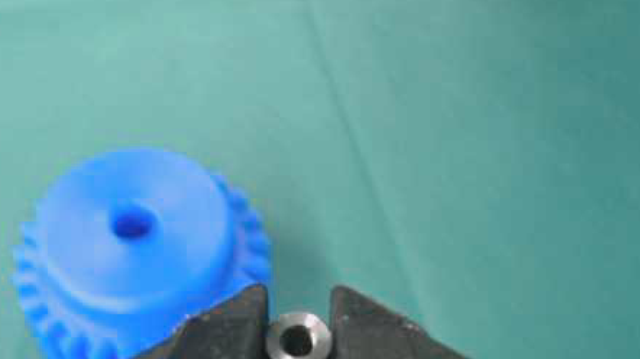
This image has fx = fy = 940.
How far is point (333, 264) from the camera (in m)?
0.33
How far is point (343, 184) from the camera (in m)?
0.35
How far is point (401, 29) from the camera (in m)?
0.39
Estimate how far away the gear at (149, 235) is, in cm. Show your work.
Physical span ≈ 7.6 cm
Endpoints: (22, 308), (235, 188)
Span in the image = √((235 − 22)² + (308 − 188)²) = 244 px
Distance from the camera = focal length × physical span / span in the image = 940 × 7.6 / 244 = 29.3 cm
